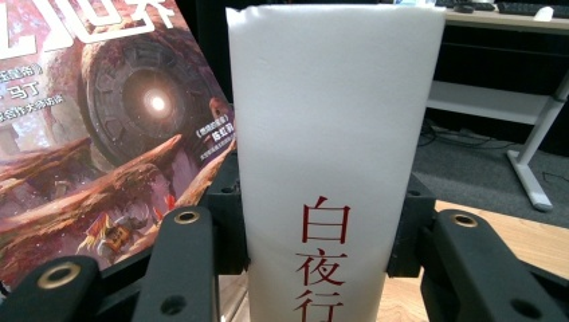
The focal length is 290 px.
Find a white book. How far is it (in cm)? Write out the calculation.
Location: (336, 154)
Edge pixels: (239, 163), (412, 163)
Size in pixels = 412 - 239 = 173 px
True size: about 3.9 cm
Distance = focal length * true size / size in pixels = 290 * 3.9 / 173 = 6.5 cm
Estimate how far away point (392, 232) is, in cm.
7.4
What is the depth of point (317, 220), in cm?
6.8
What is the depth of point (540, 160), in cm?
162.6
